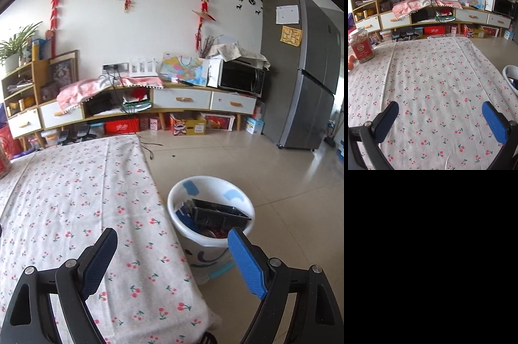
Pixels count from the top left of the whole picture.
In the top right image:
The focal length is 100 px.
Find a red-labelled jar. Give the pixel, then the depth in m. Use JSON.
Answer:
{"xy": [361, 45], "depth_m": 0.318}

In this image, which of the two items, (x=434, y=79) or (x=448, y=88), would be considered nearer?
(x=448, y=88)

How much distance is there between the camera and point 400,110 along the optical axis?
245mm

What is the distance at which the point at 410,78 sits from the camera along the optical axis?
0.315 metres

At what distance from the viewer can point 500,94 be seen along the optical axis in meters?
0.258

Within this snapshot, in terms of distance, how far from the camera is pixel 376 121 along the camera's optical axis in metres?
0.074

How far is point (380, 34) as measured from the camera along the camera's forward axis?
1.054m

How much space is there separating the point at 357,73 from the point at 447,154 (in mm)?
432

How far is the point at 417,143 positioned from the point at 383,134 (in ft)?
0.481

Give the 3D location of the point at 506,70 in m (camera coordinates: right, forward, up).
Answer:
(0.328, 0.357, 0.055)

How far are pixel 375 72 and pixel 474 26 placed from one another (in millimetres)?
1556

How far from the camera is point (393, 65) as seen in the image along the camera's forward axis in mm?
349

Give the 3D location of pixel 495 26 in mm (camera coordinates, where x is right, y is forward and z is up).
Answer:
(963, 1112, 882)

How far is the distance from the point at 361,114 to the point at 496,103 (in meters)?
0.387

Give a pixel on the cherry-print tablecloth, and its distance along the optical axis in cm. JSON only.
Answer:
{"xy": [431, 79], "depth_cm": 30.7}

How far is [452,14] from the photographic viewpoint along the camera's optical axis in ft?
3.253

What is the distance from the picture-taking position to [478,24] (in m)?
1.187

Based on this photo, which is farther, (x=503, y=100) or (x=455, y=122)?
(x=503, y=100)

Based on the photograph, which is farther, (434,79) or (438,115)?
(434,79)
